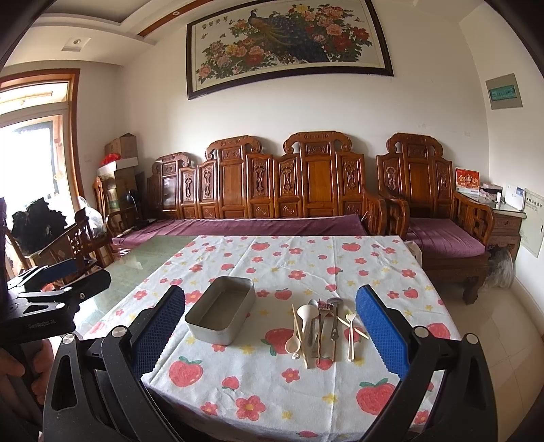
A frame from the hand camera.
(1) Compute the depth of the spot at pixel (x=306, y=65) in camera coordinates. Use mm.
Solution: About 1260 mm
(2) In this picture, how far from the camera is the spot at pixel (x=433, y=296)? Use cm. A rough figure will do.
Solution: About 45 cm
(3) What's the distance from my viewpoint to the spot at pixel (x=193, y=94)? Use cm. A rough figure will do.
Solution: About 156 cm
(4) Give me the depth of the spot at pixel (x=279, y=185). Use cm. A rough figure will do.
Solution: About 159 cm
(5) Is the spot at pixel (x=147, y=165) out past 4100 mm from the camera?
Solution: No
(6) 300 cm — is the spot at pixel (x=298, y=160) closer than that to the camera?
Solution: Yes
